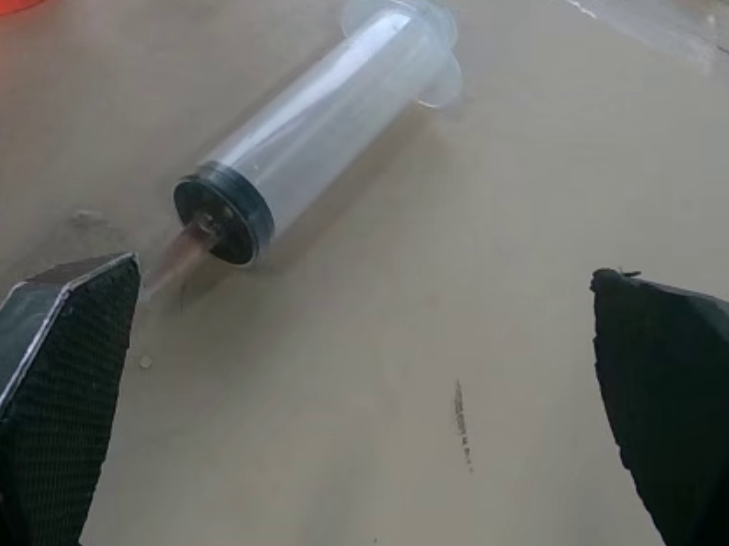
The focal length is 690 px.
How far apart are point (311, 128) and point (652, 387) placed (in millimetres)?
168

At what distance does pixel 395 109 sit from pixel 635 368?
0.189 metres

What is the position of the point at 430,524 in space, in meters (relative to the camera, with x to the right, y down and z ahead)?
(0.017, 0.068, 0.190)

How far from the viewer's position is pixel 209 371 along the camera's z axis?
0.198 metres

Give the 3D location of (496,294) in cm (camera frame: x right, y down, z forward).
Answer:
(4.4, 0.7, 23.8)

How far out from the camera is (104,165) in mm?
224

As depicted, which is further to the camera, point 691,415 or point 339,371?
point 339,371

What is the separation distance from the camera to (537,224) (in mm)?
259

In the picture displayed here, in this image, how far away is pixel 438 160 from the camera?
0.856ft

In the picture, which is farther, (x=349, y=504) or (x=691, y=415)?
(x=349, y=504)

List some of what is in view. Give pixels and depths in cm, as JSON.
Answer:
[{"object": "syringe", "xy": [311, 128], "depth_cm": 23.4}]

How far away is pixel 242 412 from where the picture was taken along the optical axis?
194 millimetres

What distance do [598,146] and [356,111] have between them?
0.356ft

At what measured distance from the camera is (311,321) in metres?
0.214

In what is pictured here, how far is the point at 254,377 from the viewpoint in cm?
20.1

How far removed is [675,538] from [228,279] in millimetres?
157

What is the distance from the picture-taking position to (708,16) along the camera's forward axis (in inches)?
15.09

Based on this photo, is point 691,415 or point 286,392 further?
point 286,392
